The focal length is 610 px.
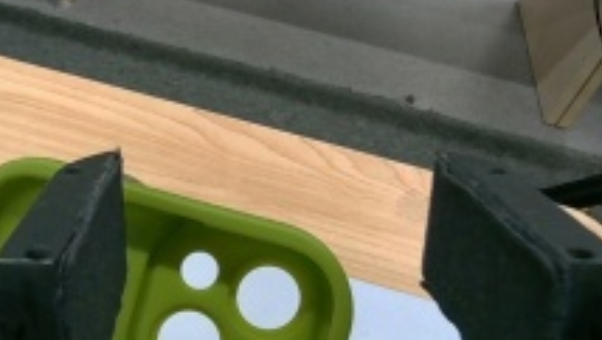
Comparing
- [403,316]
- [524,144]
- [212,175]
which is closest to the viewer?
[403,316]

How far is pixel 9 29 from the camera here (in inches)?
51.76

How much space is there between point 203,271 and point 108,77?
48.80 inches

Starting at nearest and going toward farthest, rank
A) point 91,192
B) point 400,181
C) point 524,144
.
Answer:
point 91,192 → point 400,181 → point 524,144

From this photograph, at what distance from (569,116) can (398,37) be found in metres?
0.444

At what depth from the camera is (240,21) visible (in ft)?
4.982

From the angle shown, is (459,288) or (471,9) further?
(471,9)

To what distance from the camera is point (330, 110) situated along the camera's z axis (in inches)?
53.36

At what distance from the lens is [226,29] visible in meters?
1.482

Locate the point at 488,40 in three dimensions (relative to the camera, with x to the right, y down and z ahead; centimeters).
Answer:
(49.1, -34.7, 169.5)

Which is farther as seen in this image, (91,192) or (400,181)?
(400,181)

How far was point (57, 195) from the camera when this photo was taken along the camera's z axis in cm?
8.0

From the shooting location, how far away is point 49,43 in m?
1.315

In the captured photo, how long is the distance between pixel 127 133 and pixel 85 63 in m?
1.083

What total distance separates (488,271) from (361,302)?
160mm

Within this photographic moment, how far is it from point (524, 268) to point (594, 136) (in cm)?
155.1

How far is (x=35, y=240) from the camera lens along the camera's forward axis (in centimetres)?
6.7

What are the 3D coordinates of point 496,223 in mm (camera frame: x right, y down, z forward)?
(26, 7, 85)

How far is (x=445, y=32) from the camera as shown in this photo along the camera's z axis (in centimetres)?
168.2

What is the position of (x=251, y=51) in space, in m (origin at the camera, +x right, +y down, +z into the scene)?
(-0.120, -0.281, 1.445)

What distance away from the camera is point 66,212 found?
0.075 m

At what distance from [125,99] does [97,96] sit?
0.050 ft

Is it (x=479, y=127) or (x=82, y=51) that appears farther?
(x=479, y=127)
